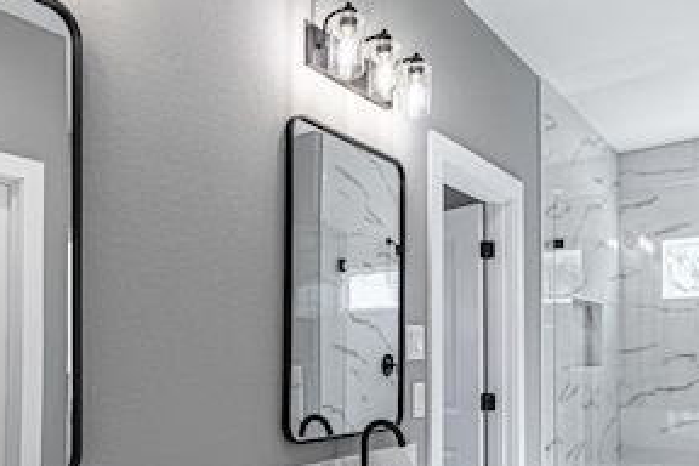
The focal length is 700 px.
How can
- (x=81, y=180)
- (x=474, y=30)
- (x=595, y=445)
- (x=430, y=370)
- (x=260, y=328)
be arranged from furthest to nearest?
(x=595, y=445)
(x=474, y=30)
(x=430, y=370)
(x=260, y=328)
(x=81, y=180)

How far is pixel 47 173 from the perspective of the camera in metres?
1.20

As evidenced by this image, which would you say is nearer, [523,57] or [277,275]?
[277,275]

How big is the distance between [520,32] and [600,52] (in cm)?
44

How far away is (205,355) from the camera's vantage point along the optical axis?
4.87 feet

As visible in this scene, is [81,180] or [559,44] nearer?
[81,180]

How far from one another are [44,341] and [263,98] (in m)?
0.84

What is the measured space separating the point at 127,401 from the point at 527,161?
2.45 metres

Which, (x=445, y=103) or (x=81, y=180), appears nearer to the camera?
(x=81, y=180)

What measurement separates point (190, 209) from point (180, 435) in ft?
1.56

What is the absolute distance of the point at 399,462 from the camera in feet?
6.95

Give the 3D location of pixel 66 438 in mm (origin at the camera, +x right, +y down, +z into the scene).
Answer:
(-491, 356, 1154)

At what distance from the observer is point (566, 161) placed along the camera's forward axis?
12.5ft

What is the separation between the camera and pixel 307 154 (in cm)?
186

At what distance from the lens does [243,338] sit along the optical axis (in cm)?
160

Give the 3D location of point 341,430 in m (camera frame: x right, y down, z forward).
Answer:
(-0.03, 0.55, 1.88)

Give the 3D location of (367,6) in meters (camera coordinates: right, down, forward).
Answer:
(0.05, -0.67, 2.24)

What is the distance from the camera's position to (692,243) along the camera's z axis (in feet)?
14.1

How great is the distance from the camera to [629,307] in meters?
4.42

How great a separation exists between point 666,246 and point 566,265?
1.04 m

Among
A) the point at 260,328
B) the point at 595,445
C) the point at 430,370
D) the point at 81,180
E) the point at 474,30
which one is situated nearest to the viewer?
the point at 81,180

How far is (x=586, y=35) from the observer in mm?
3138

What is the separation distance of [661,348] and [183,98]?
146 inches
